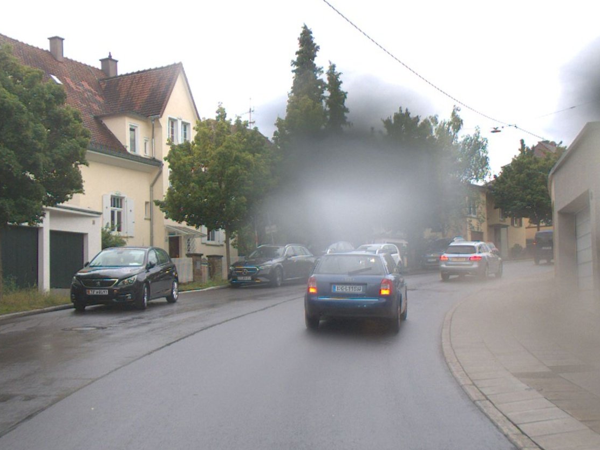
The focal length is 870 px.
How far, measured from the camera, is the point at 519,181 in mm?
69470

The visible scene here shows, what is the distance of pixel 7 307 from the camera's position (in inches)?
765

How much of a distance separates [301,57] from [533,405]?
44.9 m

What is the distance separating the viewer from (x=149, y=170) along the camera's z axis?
130 feet

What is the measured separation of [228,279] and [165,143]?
9139 mm

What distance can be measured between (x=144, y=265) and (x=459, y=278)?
17065 millimetres

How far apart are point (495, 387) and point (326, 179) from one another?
31.0m

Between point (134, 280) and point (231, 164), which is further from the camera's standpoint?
point (231, 164)

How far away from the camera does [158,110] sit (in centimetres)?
4009

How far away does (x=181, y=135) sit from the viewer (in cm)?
4148

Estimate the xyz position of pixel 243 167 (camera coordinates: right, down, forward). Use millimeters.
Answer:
(-2181, -2102, 33355)

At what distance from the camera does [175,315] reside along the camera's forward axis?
18964 millimetres

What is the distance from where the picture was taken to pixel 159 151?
4018 cm

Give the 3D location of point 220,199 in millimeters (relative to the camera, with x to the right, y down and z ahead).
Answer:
(-3071, -945, 33401)

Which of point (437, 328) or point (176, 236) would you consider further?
point (176, 236)

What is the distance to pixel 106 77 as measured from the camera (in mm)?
44999

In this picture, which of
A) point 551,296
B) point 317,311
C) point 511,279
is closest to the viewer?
point 317,311

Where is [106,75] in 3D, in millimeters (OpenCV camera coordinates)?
(-10080, -7422, 45180)

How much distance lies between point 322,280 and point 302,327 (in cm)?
166

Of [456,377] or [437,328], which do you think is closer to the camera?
[456,377]

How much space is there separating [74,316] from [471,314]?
8.88 metres

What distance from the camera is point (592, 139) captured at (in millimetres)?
14673

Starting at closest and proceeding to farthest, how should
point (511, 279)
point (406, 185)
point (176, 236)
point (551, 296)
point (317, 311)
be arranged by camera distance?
point (317, 311)
point (551, 296)
point (511, 279)
point (176, 236)
point (406, 185)
